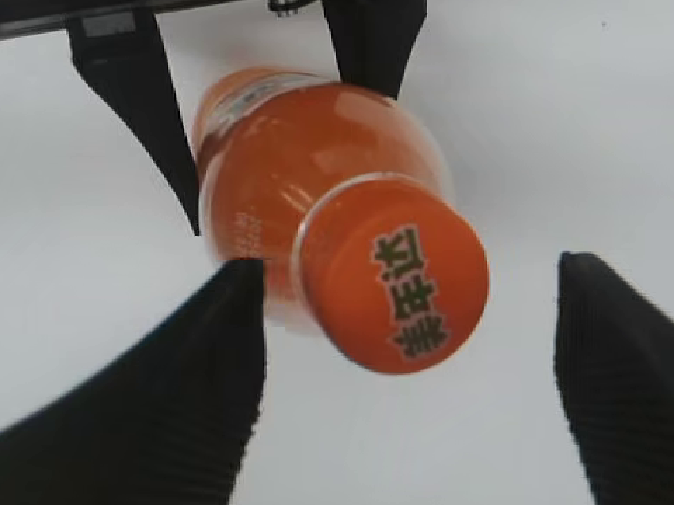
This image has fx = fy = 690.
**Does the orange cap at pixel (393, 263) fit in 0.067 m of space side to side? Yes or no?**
yes

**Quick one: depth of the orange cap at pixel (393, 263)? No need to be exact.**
It's about 0.11 m away.

